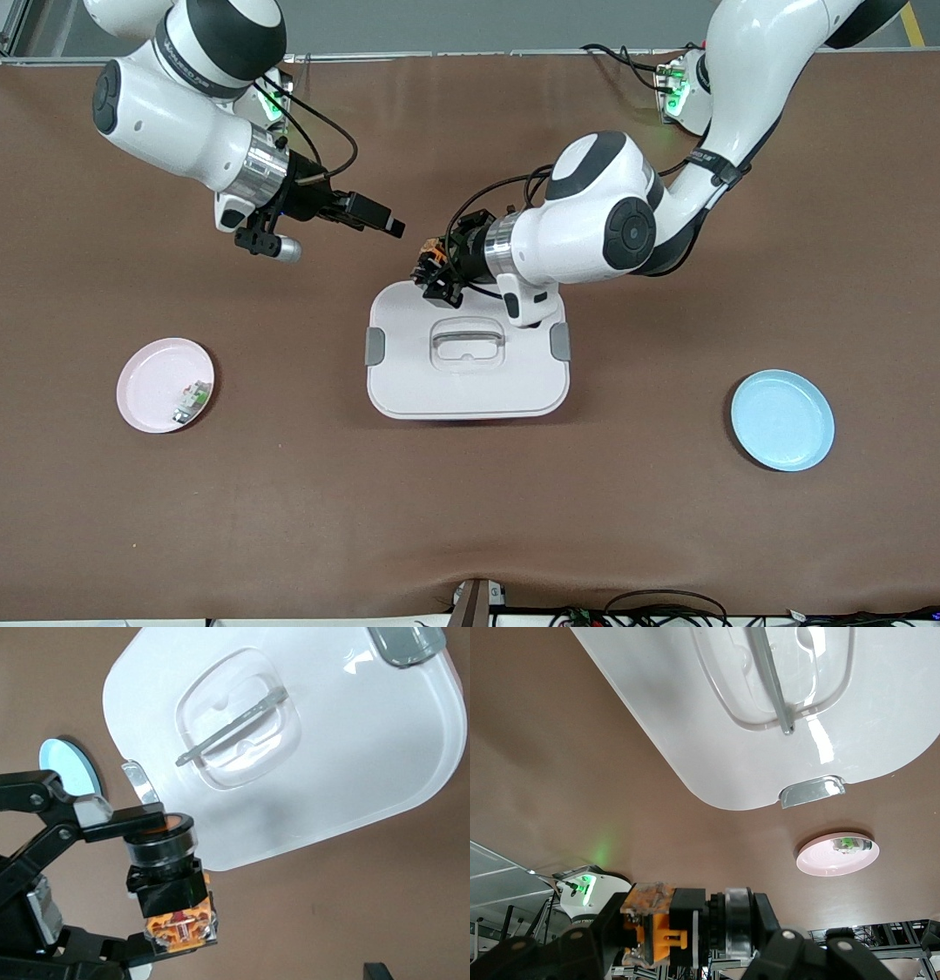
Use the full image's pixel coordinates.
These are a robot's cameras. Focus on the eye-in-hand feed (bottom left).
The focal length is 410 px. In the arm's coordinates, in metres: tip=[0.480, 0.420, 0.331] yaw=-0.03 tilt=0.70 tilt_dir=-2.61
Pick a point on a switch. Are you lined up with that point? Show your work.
Switch: pixel (173, 885)
Spot straight below the gripper: (399, 811)
Offset right in the picture ~ -0.091 m
Offset up in the picture ~ -0.022 m
Picture right, in the arm's axes = (cos(yaw), sin(yaw)) = (cos(-0.03), sin(-0.03)) = (1.000, -0.030)
Picture up, in the arm's axes = (-sin(yaw), cos(yaw)) = (0.030, 1.000)
Move = offset right * picture right + offset up * picture up = -0.091 * (1.000, -0.030) + (-0.022) * (0.030, 1.000) = (-0.092, -0.019) m
New position = tip + move = (0.480, 0.420) + (-0.092, -0.019) = (0.388, 0.401) m
Distance to move = sqrt((-0.092)**2 + (-0.019)**2) = 0.094 m
Lined up (within 0.02 m)? 0.094 >= 0.02, so no
